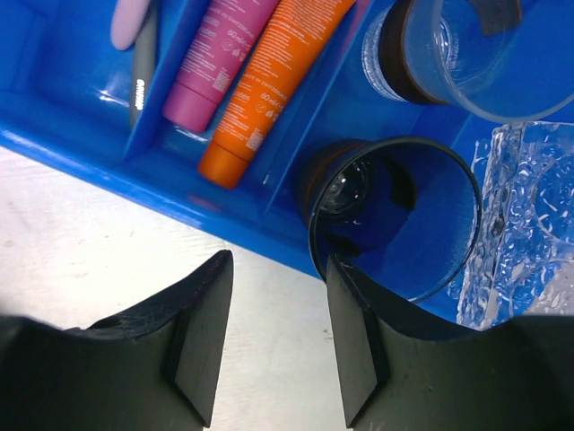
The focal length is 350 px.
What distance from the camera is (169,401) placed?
68 mm

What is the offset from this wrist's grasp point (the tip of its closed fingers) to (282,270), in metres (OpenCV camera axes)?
(0.001, 0.027, 0.137)

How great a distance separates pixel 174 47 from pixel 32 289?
21.0 cm

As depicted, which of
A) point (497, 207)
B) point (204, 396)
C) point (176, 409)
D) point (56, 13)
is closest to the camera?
point (176, 409)

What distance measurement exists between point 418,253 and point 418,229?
0.59 inches

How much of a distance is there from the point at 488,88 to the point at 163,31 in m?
0.19

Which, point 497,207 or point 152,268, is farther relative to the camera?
point 152,268

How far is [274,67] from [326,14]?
4.6cm

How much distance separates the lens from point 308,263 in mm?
193

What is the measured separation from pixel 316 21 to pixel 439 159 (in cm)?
11.8

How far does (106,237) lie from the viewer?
25.8cm

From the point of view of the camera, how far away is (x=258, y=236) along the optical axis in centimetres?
18.4

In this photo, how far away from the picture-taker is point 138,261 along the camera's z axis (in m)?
0.27

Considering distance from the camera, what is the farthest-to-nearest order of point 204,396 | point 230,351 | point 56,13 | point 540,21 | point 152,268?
point 230,351 → point 152,268 → point 56,13 → point 540,21 → point 204,396

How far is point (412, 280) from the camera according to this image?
0.18 m

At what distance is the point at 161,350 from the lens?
0.203 ft

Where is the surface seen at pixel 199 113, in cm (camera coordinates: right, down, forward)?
(-5.2, -6.1, 21.5)

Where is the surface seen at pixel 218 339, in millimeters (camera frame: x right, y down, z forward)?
(-22, 41, 115)

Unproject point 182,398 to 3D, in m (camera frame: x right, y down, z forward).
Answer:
(-0.022, 0.039, 0.075)

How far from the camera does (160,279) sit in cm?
27.4

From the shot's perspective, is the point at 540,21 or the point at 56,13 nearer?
the point at 540,21

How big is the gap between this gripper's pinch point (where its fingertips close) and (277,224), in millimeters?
63

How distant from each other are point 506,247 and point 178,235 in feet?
0.69

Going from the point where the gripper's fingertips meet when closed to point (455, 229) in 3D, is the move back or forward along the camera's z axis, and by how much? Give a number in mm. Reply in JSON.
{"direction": "forward", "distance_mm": 25}

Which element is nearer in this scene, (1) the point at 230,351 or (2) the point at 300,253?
(2) the point at 300,253

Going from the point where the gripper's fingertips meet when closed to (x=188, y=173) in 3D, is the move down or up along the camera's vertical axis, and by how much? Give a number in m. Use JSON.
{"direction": "up", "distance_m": 0.044}

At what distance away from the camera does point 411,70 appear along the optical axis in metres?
0.18
